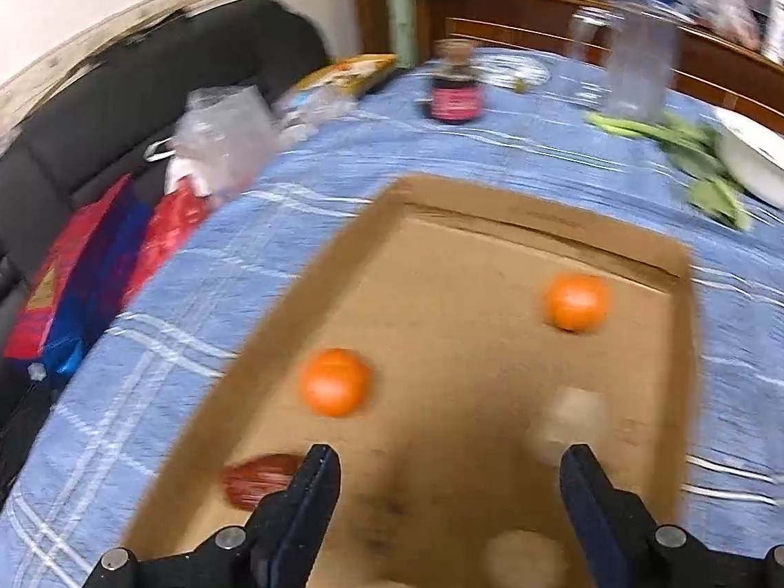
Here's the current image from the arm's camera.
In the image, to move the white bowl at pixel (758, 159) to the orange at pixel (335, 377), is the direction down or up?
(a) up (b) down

b

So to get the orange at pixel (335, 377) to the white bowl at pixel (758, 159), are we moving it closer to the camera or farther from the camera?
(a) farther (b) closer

a

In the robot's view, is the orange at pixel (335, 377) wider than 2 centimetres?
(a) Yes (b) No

a

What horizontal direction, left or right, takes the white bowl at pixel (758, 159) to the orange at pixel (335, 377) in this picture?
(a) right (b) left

b

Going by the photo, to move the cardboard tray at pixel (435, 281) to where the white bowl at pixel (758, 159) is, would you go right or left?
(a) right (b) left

a

